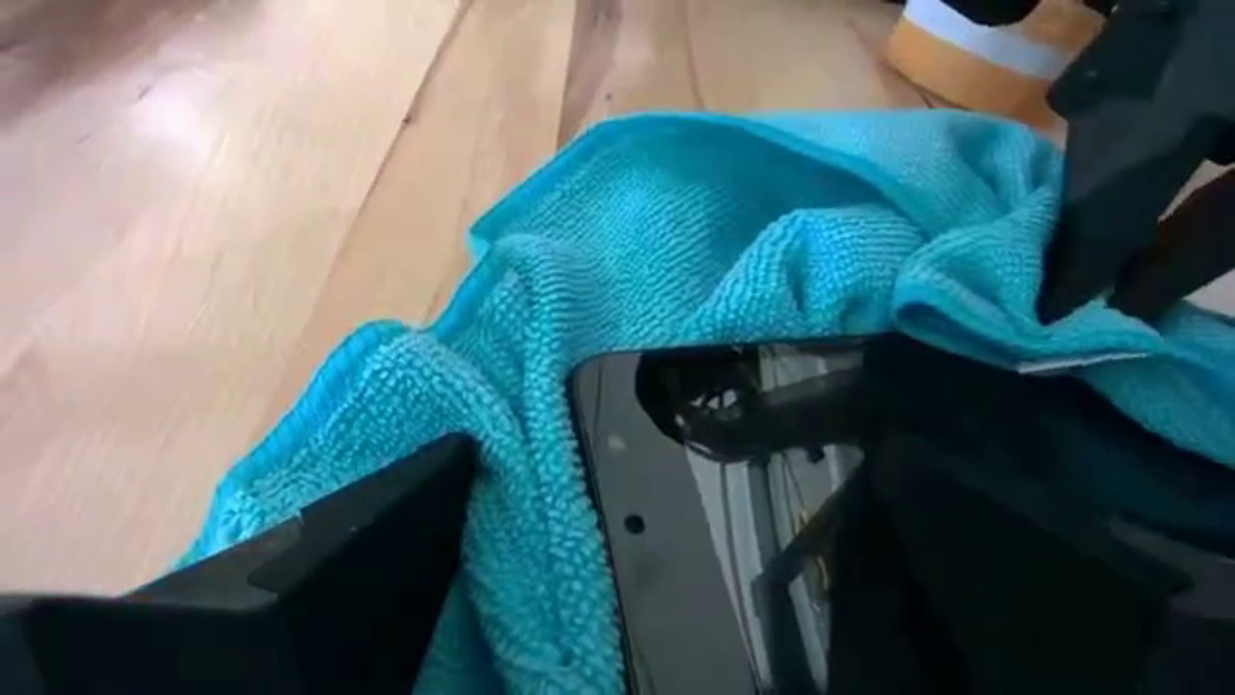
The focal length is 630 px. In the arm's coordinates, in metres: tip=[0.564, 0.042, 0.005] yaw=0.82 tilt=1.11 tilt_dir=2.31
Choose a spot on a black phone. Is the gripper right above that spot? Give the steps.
Black phone: pixel (718, 506)
Spot straight below the gripper: (680, 462)
Offset right in the picture ≈ 0.005 m
Offset up in the picture ≈ -0.011 m
Picture right, in the arm's axes = (cos(yaw), sin(yaw)) = (cos(0.82), sin(0.82)) = (0.682, 0.731)
Picture up, in the arm's axes = (-sin(yaw), cos(yaw)) = (-0.731, 0.682)
Move = offset right * picture right + offset up * picture up = 0.005 * (0.682, 0.731) + (-0.011) * (-0.731, 0.682) = (0.011, -0.004) m
New position = tip + move = (0.564, 0.042) + (0.011, -0.004) = (0.575, 0.038) m
Length of the move = sqrt(0.011^2 + (-0.004)^2) = 0.012 m
Lined up (within 0.02 m)? 0.012 < 0.02, so yes
